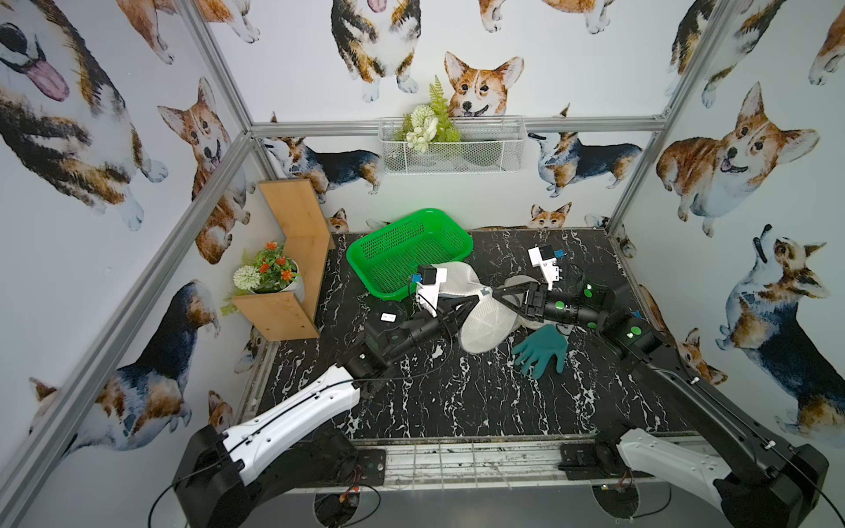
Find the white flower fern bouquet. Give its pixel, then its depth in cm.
(424, 126), 80.9 cm
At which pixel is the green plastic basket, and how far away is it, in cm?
(385, 258), 115.3 cm
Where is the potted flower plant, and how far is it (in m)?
(271, 270), 0.839 m
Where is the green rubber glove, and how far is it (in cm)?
(547, 341), 94.5 cm
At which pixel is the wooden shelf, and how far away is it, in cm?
(278, 316), 85.3 cm
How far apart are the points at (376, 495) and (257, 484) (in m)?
0.27
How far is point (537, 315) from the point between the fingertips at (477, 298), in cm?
13.1
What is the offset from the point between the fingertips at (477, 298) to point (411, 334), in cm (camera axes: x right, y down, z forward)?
-12.5, 5.7, -7.3
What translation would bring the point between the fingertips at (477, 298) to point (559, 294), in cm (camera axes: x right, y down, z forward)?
14.4, -1.4, -6.2
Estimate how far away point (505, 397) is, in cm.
85.8
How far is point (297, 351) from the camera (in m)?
0.95
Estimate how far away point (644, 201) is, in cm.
109.4
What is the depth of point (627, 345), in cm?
51.1
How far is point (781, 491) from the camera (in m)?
0.38
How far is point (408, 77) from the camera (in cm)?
86.1
